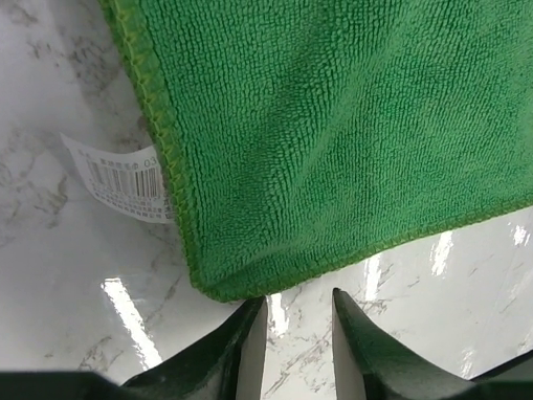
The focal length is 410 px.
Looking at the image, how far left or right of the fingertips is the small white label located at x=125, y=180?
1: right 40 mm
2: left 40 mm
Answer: 2: left 40 mm
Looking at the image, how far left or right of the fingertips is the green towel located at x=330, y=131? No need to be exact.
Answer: Right 9 mm
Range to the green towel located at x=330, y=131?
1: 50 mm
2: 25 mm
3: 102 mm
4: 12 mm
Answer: 3: 102 mm
